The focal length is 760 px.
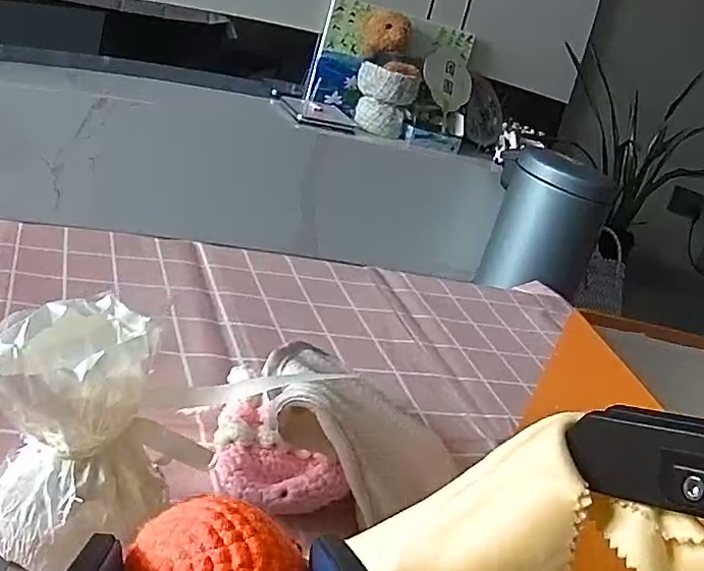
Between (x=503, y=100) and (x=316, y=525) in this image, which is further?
(x=503, y=100)

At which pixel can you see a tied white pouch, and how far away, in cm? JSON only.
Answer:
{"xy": [73, 447], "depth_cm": 27.7}

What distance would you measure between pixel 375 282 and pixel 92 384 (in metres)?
0.441

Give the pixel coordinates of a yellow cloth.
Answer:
(486, 528)

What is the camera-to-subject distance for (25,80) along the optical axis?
148.3 cm

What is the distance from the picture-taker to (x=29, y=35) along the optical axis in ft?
5.384

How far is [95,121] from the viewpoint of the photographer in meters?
1.527

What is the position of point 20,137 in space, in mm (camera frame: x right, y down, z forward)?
(-689, -329, 1489)

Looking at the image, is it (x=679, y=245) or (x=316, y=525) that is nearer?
(x=316, y=525)

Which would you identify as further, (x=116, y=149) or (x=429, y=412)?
(x=116, y=149)

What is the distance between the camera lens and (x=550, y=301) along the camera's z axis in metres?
0.793

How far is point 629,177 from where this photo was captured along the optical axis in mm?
2066

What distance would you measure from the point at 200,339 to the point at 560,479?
1.237ft

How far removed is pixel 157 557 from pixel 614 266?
197.4cm

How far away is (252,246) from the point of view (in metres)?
1.768

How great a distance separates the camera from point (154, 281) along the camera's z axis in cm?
57.7

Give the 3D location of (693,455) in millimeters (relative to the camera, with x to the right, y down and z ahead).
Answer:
(74, 34, 149)

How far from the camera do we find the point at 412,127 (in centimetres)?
187.4

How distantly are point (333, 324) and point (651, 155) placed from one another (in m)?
1.728
